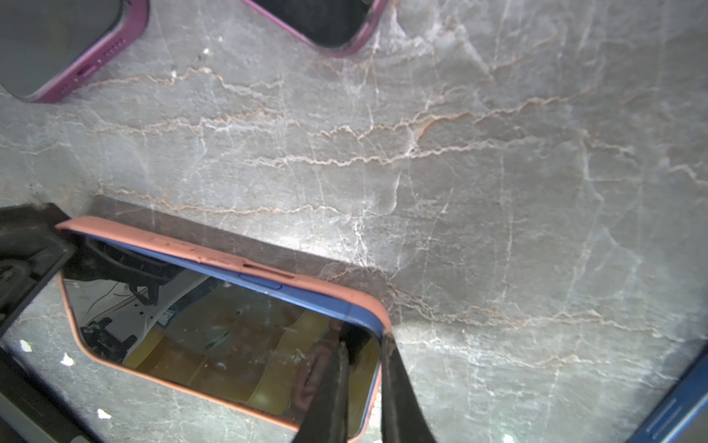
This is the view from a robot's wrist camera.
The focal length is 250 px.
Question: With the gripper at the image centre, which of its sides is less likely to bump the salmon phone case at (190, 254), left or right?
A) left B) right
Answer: B) right

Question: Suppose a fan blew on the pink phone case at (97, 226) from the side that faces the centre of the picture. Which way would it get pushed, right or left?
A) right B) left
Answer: B) left

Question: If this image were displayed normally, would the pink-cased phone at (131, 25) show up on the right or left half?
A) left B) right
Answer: A) left

